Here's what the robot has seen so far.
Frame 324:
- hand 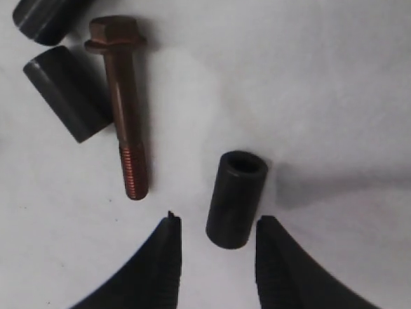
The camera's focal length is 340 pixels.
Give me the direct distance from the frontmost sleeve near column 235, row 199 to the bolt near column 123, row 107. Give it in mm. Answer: 55 mm
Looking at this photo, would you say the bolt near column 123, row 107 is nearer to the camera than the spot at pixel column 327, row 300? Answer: no
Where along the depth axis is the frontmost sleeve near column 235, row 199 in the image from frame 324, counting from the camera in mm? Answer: 127 mm
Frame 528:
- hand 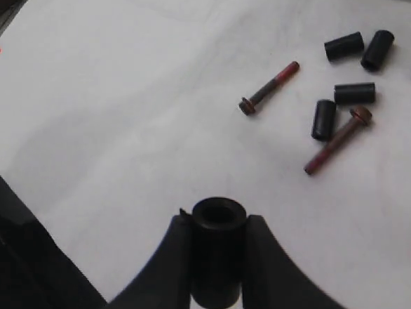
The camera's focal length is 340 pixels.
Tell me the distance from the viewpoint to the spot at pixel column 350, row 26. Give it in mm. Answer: 344 mm
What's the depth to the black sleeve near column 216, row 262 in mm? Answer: 107 mm
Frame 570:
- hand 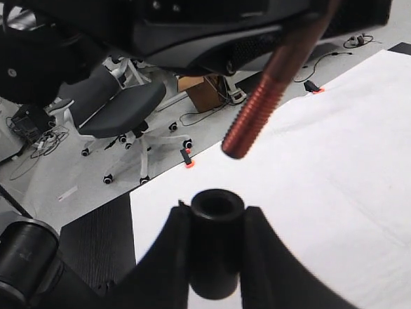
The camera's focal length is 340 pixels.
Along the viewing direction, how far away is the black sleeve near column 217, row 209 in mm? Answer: 115 mm
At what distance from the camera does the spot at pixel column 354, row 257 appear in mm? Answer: 384 mm
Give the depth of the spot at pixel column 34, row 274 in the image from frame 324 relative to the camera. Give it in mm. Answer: 208 mm
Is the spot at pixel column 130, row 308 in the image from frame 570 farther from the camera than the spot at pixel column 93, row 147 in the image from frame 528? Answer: no
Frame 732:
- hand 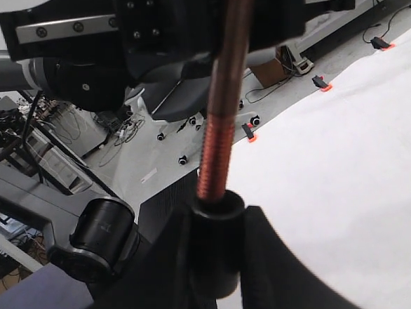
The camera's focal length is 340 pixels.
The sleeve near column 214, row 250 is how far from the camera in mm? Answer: 108 mm
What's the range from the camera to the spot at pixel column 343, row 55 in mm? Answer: 2273 mm
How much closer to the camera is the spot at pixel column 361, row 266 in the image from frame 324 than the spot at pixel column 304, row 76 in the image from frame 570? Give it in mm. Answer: 2303 mm
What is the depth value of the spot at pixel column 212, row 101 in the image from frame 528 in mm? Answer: 383 mm
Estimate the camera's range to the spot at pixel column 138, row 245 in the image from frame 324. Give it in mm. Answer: 174 mm
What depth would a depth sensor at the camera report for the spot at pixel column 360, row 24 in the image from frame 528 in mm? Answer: 340 mm
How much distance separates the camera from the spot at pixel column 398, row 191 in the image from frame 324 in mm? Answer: 125 mm
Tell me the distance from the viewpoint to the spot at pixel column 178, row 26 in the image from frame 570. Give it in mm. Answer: 111 mm
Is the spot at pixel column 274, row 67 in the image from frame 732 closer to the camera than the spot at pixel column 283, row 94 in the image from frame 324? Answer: no
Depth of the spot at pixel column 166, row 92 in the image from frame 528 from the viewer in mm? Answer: 416 mm
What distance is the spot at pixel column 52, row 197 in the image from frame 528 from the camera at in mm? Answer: 434 mm
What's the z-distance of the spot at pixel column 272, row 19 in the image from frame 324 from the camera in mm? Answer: 112 mm
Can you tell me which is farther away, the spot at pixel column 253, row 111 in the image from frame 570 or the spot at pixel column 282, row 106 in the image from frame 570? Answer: the spot at pixel column 282, row 106 in the image from frame 570
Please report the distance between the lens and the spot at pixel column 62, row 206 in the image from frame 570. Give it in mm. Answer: 2456 mm
